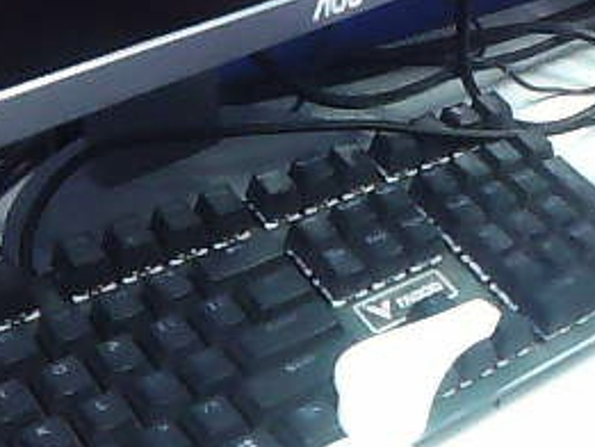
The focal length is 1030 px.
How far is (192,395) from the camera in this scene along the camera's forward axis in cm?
36.6

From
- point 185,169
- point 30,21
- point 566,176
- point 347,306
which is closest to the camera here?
point 30,21

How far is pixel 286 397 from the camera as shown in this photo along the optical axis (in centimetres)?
36.0

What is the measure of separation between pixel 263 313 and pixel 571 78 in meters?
0.312

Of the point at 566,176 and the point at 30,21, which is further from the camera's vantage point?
the point at 566,176

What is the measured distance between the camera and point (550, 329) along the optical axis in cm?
39.9

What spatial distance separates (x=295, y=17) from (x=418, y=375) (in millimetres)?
193

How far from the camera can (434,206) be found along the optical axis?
1.447ft

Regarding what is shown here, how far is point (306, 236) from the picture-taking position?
1.360ft

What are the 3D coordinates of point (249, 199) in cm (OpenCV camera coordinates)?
(-1.9, -1.0, 43.9)

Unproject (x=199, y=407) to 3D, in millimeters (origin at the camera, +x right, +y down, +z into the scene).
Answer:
(-33, 62, 356)

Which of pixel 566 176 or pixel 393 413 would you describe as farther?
pixel 566 176

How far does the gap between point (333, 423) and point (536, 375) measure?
11.3 cm

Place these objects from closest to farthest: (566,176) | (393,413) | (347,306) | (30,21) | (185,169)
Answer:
(393,413) → (30,21) → (347,306) → (566,176) → (185,169)

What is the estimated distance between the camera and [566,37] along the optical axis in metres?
0.631

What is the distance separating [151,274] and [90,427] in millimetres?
71

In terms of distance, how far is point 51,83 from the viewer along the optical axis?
31.4 cm

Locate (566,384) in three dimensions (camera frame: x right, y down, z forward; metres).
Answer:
(0.113, 0.068, 0.424)

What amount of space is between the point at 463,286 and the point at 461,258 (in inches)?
0.60

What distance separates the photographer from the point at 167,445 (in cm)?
34.6

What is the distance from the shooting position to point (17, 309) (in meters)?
0.387

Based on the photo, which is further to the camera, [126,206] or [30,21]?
[126,206]

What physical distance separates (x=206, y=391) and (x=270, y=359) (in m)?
0.025
